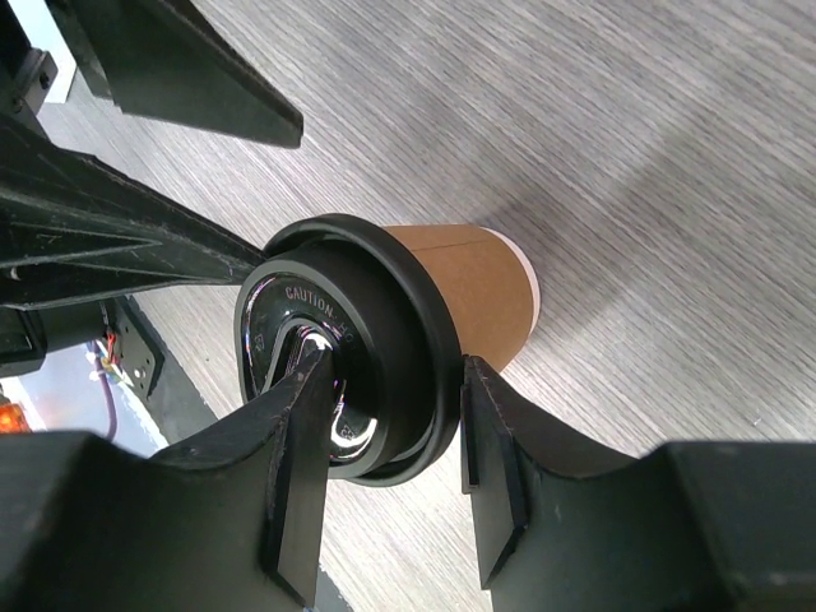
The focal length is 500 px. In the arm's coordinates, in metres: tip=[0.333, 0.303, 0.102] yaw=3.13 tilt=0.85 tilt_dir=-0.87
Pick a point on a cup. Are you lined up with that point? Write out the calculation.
Cup: pixel (472, 298)
Spot straight below the gripper: (400, 365)
Gap right in the picture: about 0.010 m
Gap up in the picture: about 0.018 m
Picture right, in the arm's axes = (cos(yaw), sin(yaw)) = (cos(3.13), sin(3.13)) = (-1.000, 0.012)
Picture up, in the arm's axes = (-sin(yaw), cos(yaw)) = (-0.012, -1.000)
Move = gap right * picture right + gap up * picture up = 0.010 * (-1.000, 0.012) + 0.018 * (-0.012, -1.000) = (-0.010, -0.018) m
Target = tip + move = (0.333, 0.303) + (-0.010, -0.018) = (0.323, 0.285) m
Distance to move = sqrt((-0.010)^2 + (-0.018)^2) = 0.021 m
Lined up (within 0.02 m)? 0.021 >= 0.02, so no
